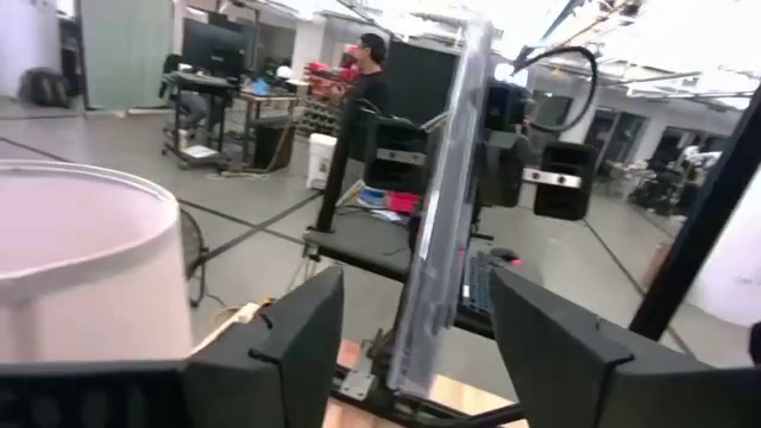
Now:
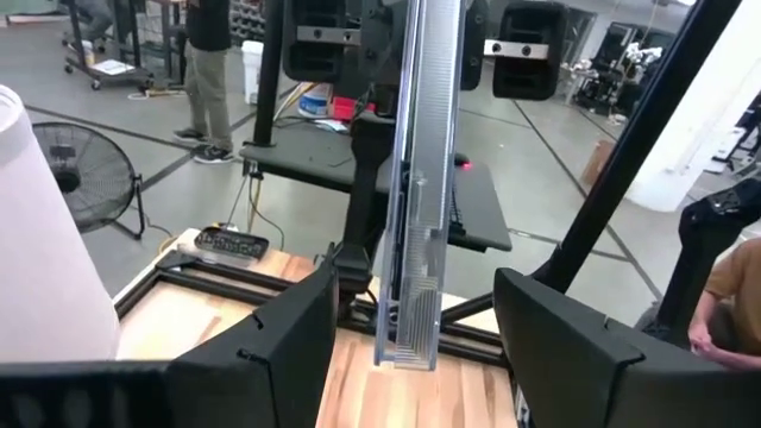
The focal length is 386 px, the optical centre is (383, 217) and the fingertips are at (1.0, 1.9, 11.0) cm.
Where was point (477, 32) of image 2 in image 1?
[518, 164]
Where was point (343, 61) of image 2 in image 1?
[410, 176]
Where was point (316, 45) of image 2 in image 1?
[391, 163]
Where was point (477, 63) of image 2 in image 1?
[517, 187]
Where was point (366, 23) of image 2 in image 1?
[429, 151]
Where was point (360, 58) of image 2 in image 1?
[423, 176]
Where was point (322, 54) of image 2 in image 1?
[394, 169]
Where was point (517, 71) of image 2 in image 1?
[553, 196]
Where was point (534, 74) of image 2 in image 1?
[568, 198]
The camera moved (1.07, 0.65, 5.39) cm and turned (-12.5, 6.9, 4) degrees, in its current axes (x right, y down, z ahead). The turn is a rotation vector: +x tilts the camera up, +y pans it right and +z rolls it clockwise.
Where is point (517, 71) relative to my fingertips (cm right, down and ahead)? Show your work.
In image 1: (553, 196)
Lens distortion: small
Without the rotation = (553, 196) rotated by (12.5, -6.9, -4) degrees = (501, 102)
Shift in y = 102 - 71 = 31 px
Pixels from centre = 102 - 217 = -115 px
Depth = (focal length * move down - pixels from centre * move ahead) / shift = (386 * 0.65 - (-115) * 5.39) / 31 = (250.9 - (-619.85)) / 31 = 870.75 / 31 = 28.1 cm
Right of the camera = (x - centre x) * depth / focal length = (517 - 383) * 28.1 / 386 = 9.8 cm
Down from the camera = (y - centre y) * depth / focal length = (71 - 217) * 28.1 / 386 = -10.6 cm
From the fingertips = (right, down, depth) - fingertips = (9.8, -10.6, 28.1) - (1.0, 1.9, 11.0) = (8.8, -12.5, 17.1) cm
Would closing now pinch that exact spot? no
